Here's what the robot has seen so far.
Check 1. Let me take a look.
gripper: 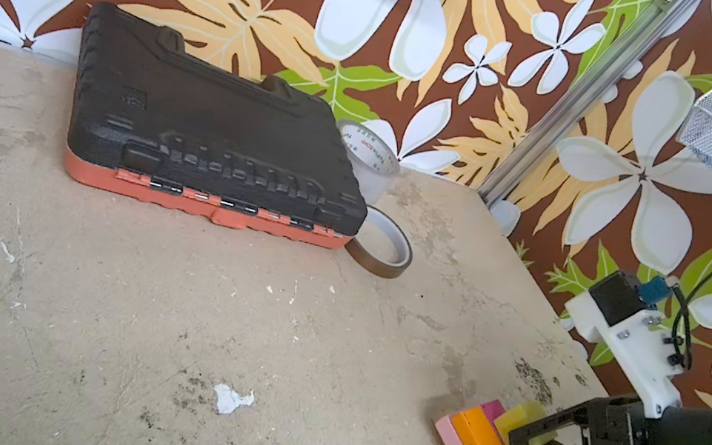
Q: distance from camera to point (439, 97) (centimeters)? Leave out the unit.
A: 73.6
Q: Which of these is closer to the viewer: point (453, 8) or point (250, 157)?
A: point (250, 157)
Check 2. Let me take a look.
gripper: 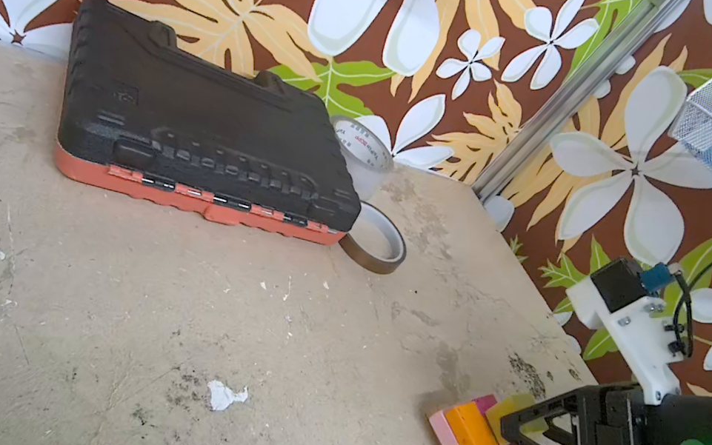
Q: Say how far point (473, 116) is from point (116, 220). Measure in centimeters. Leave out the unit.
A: 58.4
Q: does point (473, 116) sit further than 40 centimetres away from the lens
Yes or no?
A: Yes.
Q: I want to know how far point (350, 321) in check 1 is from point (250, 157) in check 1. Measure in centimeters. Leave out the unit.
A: 16.5
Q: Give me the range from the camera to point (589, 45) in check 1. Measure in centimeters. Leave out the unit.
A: 77.7
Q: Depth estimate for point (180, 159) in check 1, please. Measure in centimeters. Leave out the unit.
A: 38.4
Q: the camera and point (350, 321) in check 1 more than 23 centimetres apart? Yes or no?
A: Yes.
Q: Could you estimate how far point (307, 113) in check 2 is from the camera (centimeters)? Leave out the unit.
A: 55.6
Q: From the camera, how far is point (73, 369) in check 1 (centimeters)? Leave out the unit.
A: 28.5
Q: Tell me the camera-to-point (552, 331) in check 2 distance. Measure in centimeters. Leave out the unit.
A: 69.6
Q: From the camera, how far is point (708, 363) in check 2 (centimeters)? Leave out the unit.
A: 65.3
